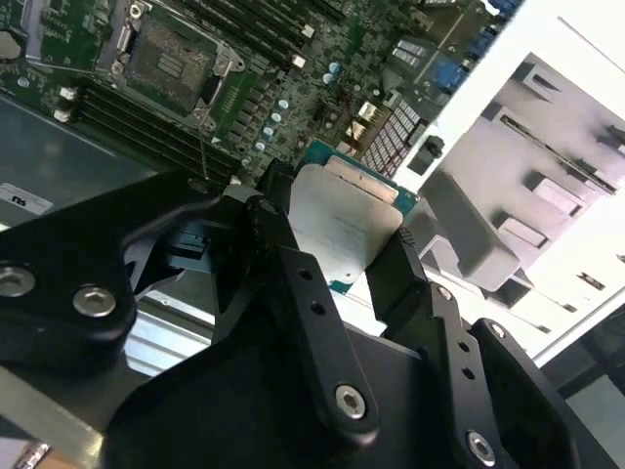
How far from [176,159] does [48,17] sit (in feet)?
0.45

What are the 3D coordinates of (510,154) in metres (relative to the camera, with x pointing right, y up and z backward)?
(0.184, 0.071, -0.355)

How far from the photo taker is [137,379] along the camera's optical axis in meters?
0.06

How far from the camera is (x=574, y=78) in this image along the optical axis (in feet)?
1.06

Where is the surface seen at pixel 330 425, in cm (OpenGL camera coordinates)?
(0.3, -2.9, -5.8)

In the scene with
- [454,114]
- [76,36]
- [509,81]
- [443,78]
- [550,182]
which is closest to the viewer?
[454,114]

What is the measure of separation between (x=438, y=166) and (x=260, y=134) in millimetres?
167

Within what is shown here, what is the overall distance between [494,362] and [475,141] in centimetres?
28.7

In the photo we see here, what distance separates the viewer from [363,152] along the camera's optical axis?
304 mm

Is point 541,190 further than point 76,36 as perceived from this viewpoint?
Yes

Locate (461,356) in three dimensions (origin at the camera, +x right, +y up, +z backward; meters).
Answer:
(0.035, -0.029, -0.091)

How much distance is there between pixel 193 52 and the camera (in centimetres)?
30.0

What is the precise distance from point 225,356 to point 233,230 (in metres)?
0.04

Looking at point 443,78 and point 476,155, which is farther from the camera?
point 476,155

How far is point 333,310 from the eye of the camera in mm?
82

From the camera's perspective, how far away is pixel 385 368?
8.4 centimetres

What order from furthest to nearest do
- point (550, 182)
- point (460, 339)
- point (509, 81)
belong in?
point (550, 182) → point (509, 81) → point (460, 339)

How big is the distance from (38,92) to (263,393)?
360 millimetres

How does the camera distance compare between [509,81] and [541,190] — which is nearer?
[509,81]

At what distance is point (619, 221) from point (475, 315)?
17.8 centimetres

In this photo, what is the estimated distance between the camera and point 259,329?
0.08 metres

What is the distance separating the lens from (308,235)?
0.483 feet

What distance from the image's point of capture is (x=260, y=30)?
0.962ft
